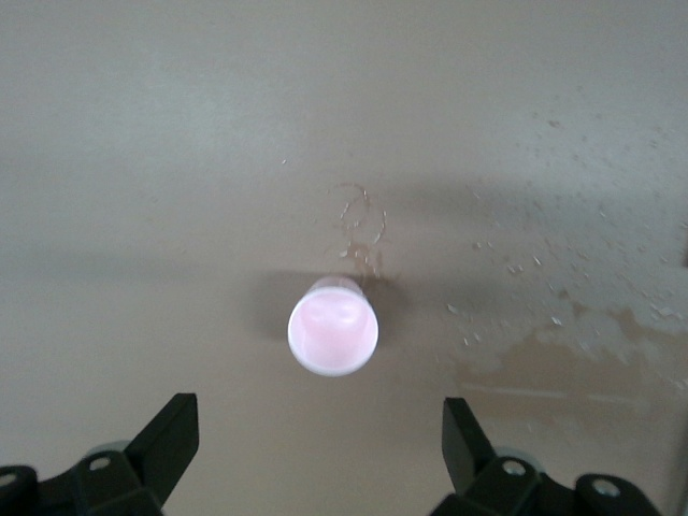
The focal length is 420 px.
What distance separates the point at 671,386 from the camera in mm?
460

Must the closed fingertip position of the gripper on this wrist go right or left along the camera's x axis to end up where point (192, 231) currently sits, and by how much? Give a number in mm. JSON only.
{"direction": "left", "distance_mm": 143}

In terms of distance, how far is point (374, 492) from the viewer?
1.607 ft

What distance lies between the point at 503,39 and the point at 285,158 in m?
0.227

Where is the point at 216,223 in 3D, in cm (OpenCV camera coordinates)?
(-13.0, -3.9, 41.2)

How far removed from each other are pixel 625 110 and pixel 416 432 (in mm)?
393

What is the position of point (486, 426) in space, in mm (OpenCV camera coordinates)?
(158, 186, 470)

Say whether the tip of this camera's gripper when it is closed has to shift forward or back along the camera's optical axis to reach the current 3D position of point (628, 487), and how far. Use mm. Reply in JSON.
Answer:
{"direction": "back", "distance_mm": 67}

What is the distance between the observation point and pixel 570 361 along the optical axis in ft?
1.482

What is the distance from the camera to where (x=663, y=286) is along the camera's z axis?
0.432m

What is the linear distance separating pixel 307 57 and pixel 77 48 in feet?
0.681

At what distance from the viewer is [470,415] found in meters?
0.135

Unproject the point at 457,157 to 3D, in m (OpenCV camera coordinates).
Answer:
(0.106, -0.101, 0.400)

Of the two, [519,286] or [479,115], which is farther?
[519,286]

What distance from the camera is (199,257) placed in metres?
0.420

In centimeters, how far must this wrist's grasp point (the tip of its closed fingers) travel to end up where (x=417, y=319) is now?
28.8

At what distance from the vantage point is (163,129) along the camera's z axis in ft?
1.281

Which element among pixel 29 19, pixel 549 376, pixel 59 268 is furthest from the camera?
pixel 549 376

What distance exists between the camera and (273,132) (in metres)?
0.392

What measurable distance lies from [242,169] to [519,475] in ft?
1.184

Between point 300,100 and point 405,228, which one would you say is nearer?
point 300,100

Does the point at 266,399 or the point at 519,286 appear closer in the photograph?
the point at 519,286

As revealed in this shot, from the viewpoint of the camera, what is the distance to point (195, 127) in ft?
1.281

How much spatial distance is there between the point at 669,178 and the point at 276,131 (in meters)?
0.385

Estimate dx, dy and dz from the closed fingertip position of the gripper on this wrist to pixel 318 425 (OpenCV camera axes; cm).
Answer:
(-2.2, 12.1, 30.4)

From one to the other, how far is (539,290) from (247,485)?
0.396 metres

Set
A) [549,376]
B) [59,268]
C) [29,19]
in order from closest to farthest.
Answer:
[29,19]
[59,268]
[549,376]
